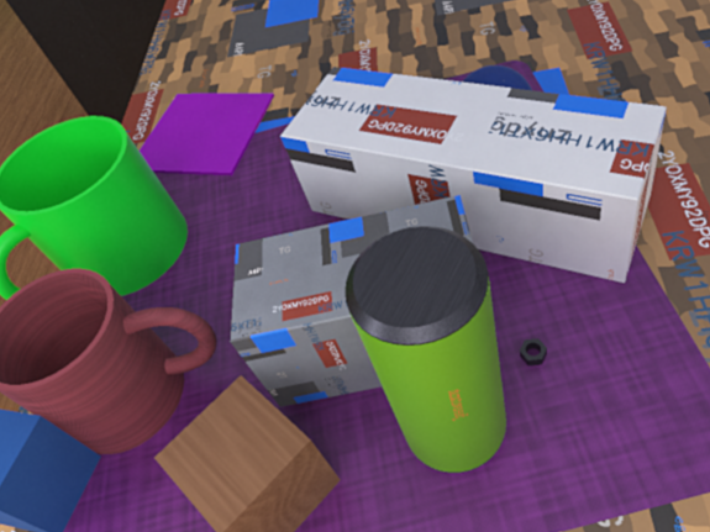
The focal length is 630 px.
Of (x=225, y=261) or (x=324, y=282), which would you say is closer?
(x=324, y=282)

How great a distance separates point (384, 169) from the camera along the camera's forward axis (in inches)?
14.70

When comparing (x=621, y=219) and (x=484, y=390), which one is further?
(x=621, y=219)

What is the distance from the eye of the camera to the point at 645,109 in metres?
0.335

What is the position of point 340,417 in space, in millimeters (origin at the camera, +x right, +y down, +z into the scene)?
(-8, 83, 346)

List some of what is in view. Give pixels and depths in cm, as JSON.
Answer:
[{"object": "box", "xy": [487, 153], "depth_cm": 34.2}, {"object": "block", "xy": [12, 470], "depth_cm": 31.3}, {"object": "mug", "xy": [95, 222], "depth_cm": 39.3}]

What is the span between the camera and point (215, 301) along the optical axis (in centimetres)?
41.9

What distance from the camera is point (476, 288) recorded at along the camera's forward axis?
0.216 meters

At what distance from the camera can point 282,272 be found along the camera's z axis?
32.2 cm

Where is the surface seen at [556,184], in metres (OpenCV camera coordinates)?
(0.104, -0.042, 0.317)

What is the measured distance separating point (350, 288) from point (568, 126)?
18.4cm

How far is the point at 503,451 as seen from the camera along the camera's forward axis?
313 mm

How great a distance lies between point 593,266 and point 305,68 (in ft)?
1.082

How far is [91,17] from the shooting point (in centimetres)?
140.0

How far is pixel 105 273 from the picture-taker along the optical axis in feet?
1.390

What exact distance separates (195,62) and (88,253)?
0.280m

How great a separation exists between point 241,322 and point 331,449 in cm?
8.7

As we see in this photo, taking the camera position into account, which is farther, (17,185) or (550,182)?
(17,185)
